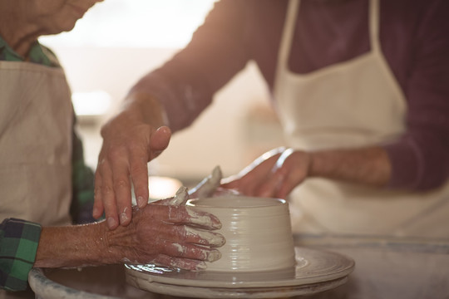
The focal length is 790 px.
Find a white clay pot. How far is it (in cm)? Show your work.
Position in the image: (251, 232)
Edge pixels: (189, 199), (294, 262)
Size in the image = sqrt((294 - 189)**2 + (262 - 199)**2) = 122 px
Physical size ~ 20.0 cm
Depth = focal length * physical size / size in the image = 790 * 20.0 / 122 = 129.5 cm
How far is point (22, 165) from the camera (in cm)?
136.1
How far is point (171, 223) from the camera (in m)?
1.228
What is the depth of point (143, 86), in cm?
164.8
